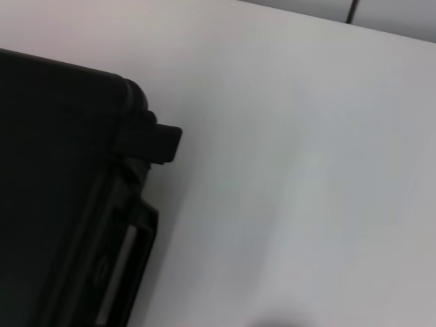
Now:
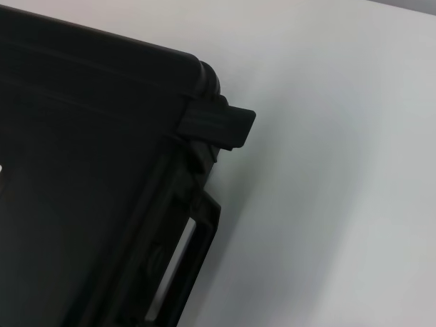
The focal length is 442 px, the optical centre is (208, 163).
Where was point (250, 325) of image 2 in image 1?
[194, 316]
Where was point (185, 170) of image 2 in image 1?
[122, 183]
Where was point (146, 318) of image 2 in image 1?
[97, 323]
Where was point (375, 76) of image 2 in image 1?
[286, 79]
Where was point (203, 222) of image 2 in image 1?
[142, 227]
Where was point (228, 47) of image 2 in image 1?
[152, 59]
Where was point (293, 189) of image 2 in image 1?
[223, 188]
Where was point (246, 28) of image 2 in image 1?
[167, 40]
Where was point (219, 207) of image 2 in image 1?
[157, 211]
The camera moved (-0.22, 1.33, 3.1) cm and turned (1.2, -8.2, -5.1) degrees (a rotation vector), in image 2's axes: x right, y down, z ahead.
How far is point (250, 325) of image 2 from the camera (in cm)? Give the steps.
Same point in image 1: (194, 316)
Lens distortion: small
Corrected for the turn = (194, 316) rotated by (-1.2, 8.2, 5.1) degrees = (243, 328)
Shift in x = 243 - 250 = -7 px, too small to triangulate
Depth ≈ 35.0 cm
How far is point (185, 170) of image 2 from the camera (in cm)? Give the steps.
Same point in image 1: (122, 183)
Lens distortion: small
Corrected for the turn = (122, 183) rotated by (-1.2, 8.2, 5.1) degrees = (184, 187)
Shift in y = 187 - 170 = 17 px
Pixels from centre = 187 - 163 = 24 px
Depth = (focal length * move down - pixels from centre * move ahead) / shift = (442 * 1.33 - 24 * 3.1) / 17 = (587.86 - 74.4) / 17 = 513.46 / 17 = 30.2 cm
